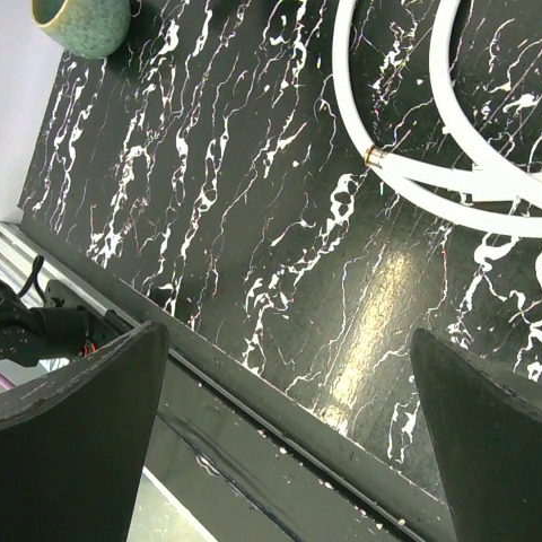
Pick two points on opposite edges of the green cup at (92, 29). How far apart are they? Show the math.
Actual span ≈ 9.8 cm
Endpoints: (42, 29), (128, 29)
Span in the image = 128 - 42 = 86 px
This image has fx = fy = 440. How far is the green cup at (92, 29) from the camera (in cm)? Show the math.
Distance = focal length · actual span / span in the image = 440 · 9.8 / 86 = 50.1 cm
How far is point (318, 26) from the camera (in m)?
0.411
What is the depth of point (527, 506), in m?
0.071
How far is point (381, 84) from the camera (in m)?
0.371
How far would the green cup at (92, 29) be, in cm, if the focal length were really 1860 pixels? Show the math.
Distance = focal length · actual span / span in the image = 1860 · 9.8 / 86 = 212.0 cm
